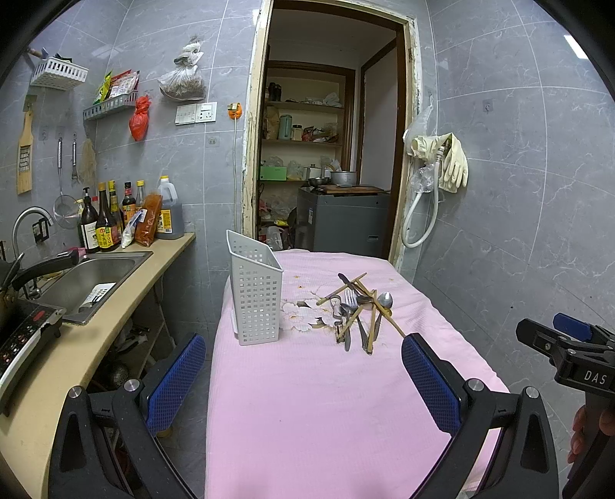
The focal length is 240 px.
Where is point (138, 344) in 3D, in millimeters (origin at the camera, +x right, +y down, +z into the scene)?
(-663, 309, 743)

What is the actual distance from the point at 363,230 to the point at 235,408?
4.331ft

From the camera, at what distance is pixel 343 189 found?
1.328 meters

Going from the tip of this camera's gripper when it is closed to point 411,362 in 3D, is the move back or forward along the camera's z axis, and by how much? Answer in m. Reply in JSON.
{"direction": "back", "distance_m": 0.037}

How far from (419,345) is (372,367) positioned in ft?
0.950

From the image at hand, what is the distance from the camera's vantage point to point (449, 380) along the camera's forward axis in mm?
66

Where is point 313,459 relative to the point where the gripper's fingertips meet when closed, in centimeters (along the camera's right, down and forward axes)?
(1.1, 18.2, 7.1)

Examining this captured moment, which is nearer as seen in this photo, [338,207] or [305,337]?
[305,337]

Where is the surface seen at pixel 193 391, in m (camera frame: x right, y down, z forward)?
(-0.570, 0.644, 1.006)

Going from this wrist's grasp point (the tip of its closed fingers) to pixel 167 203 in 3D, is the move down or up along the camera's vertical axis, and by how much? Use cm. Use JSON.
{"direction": "up", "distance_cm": 27.7}

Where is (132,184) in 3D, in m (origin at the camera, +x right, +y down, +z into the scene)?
(-0.734, -0.357, 0.772)

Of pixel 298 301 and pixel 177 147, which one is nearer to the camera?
pixel 298 301

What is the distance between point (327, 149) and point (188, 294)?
5.986 feet

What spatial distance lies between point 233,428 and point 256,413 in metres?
0.037

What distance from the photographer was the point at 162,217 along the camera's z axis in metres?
0.773

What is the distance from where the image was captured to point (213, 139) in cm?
77.6

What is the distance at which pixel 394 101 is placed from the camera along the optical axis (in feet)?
3.894

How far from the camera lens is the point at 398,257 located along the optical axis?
43.49 inches

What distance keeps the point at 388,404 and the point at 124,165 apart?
118.4 centimetres

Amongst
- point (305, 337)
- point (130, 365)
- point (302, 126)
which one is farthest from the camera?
point (302, 126)

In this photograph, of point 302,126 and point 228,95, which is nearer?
point 228,95

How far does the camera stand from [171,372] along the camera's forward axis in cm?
7.3

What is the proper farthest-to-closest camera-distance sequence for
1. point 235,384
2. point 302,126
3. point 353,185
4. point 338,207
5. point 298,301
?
point 302,126
point 353,185
point 338,207
point 298,301
point 235,384

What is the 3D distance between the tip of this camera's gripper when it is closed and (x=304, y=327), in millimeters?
310

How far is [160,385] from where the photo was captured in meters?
0.065

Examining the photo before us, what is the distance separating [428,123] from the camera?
80.5 cm

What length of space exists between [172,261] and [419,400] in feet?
2.451
